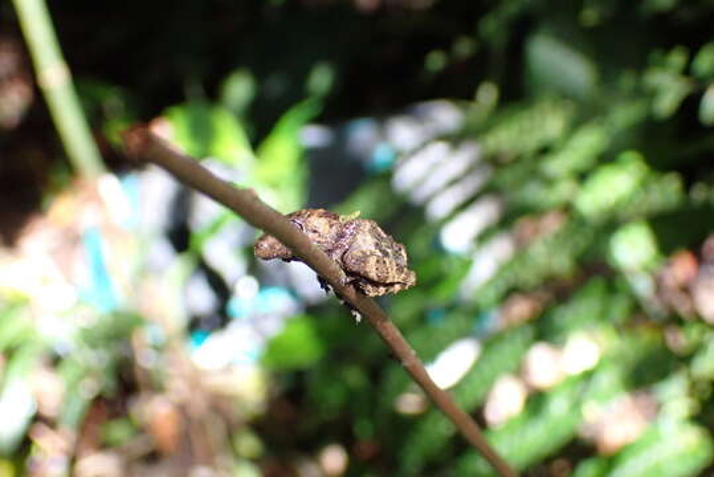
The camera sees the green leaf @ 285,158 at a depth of 746 mm.
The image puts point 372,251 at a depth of 389 mm.
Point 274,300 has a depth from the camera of 776 mm.
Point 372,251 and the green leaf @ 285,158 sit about 366 mm from each other.
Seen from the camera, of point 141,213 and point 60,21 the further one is point 60,21.
